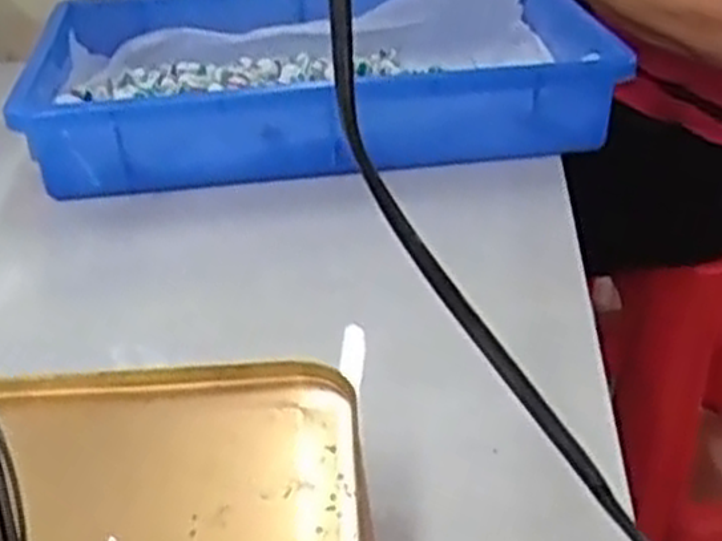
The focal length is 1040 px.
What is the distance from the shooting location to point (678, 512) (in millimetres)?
1186

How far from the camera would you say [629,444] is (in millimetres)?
1185

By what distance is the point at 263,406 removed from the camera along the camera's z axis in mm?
331

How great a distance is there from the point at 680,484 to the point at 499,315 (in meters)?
0.783

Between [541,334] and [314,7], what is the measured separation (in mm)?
403

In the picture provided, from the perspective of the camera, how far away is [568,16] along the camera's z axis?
72.1 cm

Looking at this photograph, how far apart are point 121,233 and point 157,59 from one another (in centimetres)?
22.8

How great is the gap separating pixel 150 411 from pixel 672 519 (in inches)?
38.59

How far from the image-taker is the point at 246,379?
0.341 meters

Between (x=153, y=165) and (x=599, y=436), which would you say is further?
(x=153, y=165)

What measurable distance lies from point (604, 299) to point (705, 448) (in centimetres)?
42.1

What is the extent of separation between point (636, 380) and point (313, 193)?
0.682 meters

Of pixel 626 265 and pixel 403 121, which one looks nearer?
pixel 403 121

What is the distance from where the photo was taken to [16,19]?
2.682 feet

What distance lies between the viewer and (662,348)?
1147 mm

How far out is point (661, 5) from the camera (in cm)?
95.2

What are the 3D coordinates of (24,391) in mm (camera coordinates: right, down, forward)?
(-110, 40, 341)

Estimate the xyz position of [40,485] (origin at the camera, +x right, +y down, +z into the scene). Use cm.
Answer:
(-9.3, 6.2, 30.2)

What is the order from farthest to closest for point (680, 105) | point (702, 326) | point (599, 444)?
1. point (702, 326)
2. point (680, 105)
3. point (599, 444)

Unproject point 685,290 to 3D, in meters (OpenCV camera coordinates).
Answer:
(0.346, 0.021, 1.106)

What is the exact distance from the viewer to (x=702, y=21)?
889 mm

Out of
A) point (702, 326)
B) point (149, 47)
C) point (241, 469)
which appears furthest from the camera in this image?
point (702, 326)

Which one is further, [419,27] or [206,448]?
[419,27]
